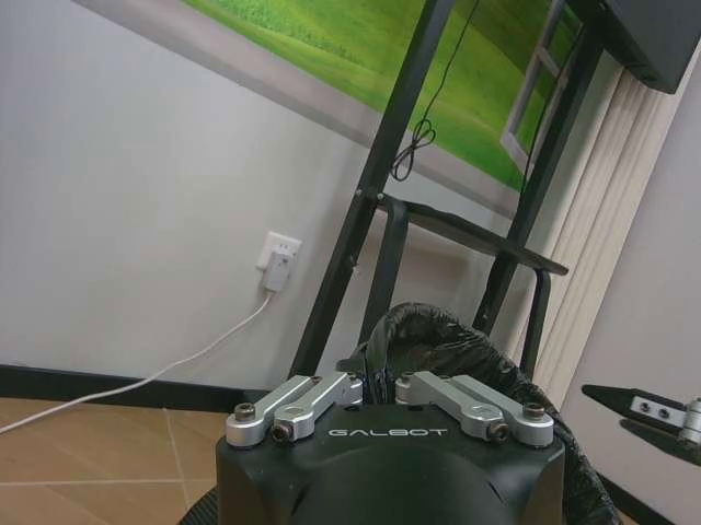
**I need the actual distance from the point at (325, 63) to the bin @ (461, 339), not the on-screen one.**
Approx. 79.1 cm

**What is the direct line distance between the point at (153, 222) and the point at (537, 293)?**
Approx. 90.4 cm

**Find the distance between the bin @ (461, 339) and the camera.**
Approx. 30.5 cm

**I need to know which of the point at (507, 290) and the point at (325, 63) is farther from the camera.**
The point at (507, 290)

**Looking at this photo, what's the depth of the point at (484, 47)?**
Approx. 110.4 cm

